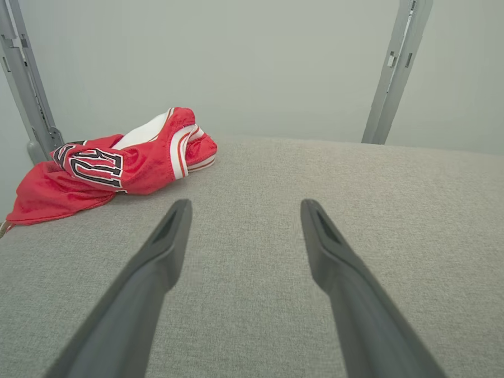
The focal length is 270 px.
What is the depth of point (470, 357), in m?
0.201
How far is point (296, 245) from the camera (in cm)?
28.1
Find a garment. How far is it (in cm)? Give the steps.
Location: (129, 164)
Endpoints: (16, 199), (207, 135)
Size in pixels = sqrt((207 - 16)**2 + (199 - 135)**2) = 201 px
True size ~ 26.4 cm
Depth = focal length * true size / size in pixels = 270 * 26.4 / 201 = 35.5 cm
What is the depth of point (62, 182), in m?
0.323
